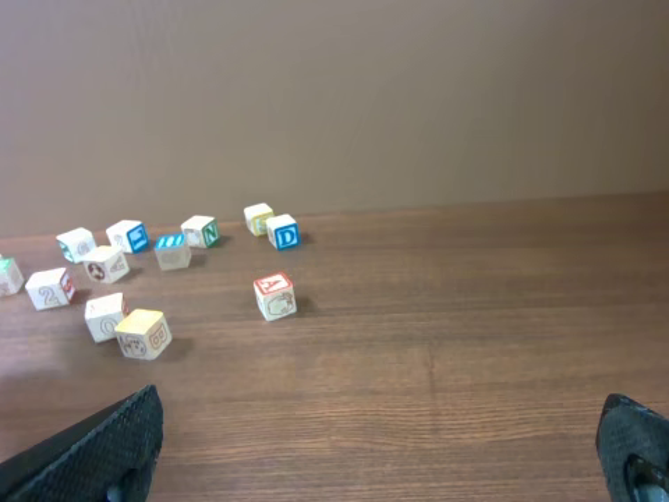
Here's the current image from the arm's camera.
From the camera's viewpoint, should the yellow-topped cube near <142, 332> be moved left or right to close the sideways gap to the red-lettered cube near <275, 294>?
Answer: right
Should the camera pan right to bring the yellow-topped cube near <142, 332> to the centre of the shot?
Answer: no
